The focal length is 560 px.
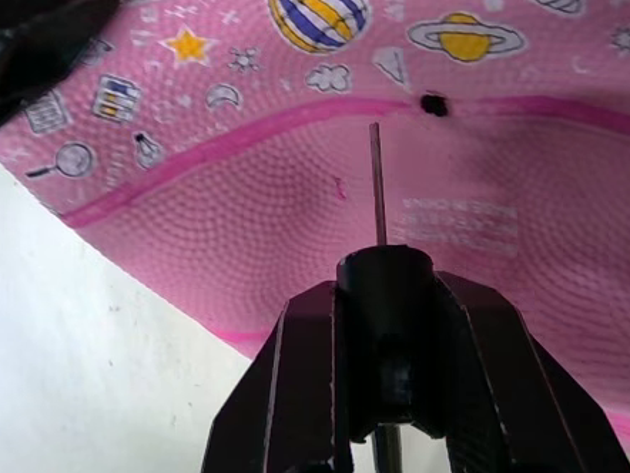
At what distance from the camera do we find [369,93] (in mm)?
131

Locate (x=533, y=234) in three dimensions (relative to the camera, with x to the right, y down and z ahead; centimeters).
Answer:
(4.7, 0.0, 11.8)

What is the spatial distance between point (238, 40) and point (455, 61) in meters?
0.046

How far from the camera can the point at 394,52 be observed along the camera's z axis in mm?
119

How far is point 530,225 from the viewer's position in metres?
0.119

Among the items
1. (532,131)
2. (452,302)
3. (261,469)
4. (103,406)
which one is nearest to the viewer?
(261,469)

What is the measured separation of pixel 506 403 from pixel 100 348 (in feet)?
1.118

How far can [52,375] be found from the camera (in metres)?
0.395

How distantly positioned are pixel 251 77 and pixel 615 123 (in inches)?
3.03

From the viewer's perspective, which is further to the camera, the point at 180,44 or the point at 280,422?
the point at 180,44

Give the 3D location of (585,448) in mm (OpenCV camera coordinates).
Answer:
(30, 23, 60)

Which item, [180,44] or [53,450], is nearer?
[180,44]

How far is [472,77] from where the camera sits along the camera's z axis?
0.117 meters

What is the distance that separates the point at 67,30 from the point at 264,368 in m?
0.073

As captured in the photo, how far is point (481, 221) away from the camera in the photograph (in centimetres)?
12.6

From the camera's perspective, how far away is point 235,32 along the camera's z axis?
0.119m

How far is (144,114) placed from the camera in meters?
0.127
